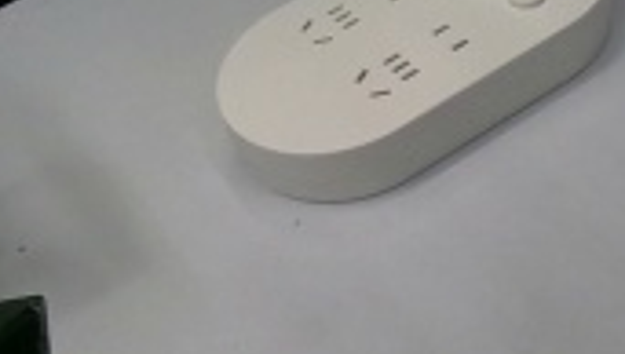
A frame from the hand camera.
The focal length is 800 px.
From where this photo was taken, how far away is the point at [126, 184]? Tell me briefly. The distance from the camera to the point at [126, 184] is 358 mm.
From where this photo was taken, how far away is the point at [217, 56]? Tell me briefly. The distance from the camera to the point at [217, 56] is 402 mm.
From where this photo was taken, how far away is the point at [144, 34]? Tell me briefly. The distance from the camera to the point at [144, 34] is 429 mm.
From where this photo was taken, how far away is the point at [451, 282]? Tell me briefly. The distance from the camera to the point at [451, 282] is 282 mm.
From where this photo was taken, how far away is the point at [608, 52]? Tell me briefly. The distance from the camera to the point at [608, 52] is 340 mm.
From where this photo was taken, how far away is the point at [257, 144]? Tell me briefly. The distance from the camera to the point at [257, 144] is 311 mm.
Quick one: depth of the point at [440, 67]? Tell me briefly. Seen from the camera, the point at [440, 67] lies at a depth of 314 mm.
